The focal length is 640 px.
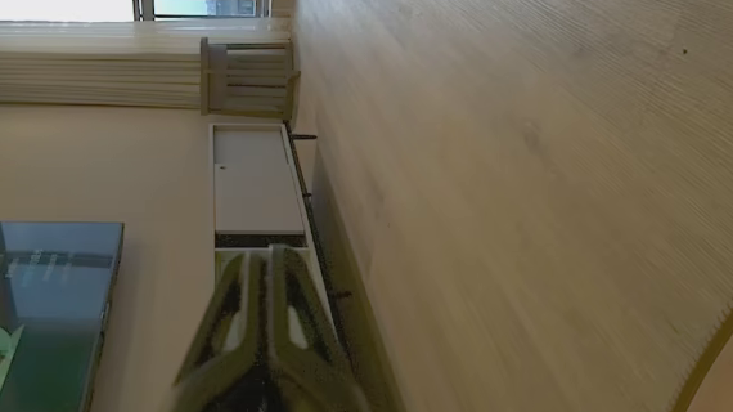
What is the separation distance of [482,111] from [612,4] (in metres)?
0.411

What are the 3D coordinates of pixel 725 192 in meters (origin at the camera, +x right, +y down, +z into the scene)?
(0.346, -0.015, 0.682)

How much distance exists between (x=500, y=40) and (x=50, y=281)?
80.08 inches

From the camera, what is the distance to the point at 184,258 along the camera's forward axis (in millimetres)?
2734

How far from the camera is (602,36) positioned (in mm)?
860

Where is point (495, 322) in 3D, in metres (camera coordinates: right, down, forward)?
(0.226, 0.208, 1.217)

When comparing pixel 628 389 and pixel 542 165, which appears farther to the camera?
pixel 542 165

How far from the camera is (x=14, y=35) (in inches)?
149.19

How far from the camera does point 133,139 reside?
11.738 feet

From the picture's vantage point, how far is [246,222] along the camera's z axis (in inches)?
85.76

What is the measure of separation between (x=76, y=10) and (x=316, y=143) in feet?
7.212

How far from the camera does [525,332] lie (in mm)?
1109

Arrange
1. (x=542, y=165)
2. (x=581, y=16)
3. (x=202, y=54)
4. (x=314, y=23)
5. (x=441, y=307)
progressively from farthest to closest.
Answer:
(x=202, y=54), (x=314, y=23), (x=441, y=307), (x=542, y=165), (x=581, y=16)

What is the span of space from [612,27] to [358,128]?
140.7 centimetres

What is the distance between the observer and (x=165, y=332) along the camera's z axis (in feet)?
7.747

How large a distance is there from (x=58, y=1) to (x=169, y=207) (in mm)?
1959

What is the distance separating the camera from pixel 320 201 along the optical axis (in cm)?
294.3

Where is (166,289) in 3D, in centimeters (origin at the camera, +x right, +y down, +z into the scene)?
(-82.4, 34.7, 255.8)

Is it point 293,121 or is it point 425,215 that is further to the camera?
point 293,121

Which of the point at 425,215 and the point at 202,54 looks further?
the point at 202,54

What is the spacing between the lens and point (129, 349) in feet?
7.497

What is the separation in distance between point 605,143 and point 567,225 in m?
0.147

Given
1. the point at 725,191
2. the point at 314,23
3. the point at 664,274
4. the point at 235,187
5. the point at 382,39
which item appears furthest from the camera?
the point at 314,23
